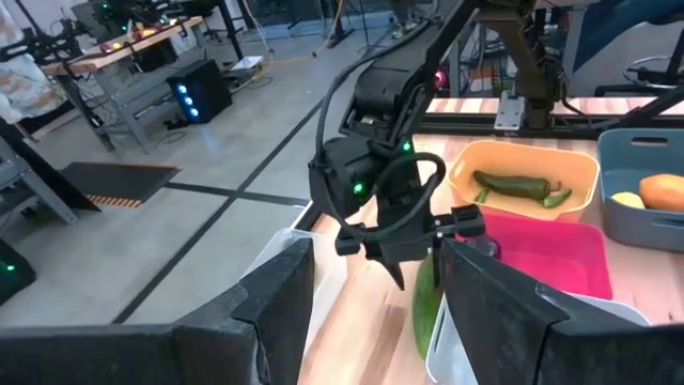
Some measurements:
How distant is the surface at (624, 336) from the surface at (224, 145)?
That's roughly 315.2 centimeters.
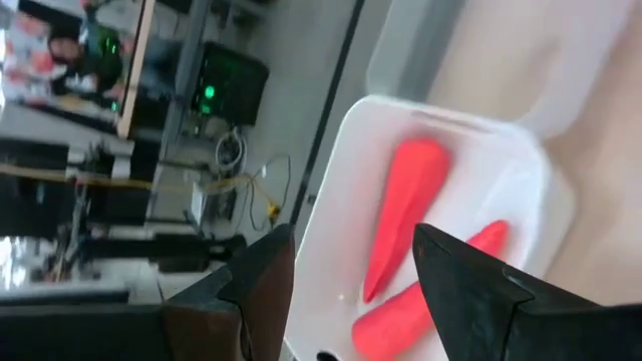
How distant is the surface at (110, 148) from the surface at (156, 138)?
That's roughly 35.7 centimeters.
